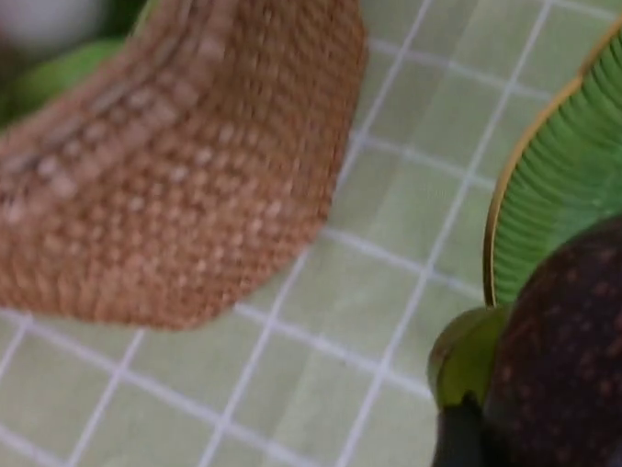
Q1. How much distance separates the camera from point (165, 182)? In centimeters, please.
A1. 24.0 centimeters

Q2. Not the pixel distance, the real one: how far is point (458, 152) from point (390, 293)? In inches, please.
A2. 2.5 inches

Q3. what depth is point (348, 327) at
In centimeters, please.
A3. 30.4 centimeters

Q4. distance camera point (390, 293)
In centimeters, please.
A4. 30.6 centimeters

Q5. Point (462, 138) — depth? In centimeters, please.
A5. 32.6 centimeters

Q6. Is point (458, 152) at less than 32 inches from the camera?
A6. yes

